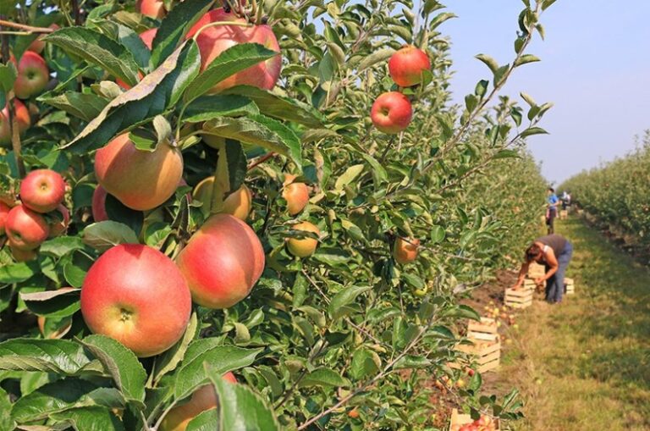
The apple cluster @ 397,102 sits 1.4 metres from the camera.
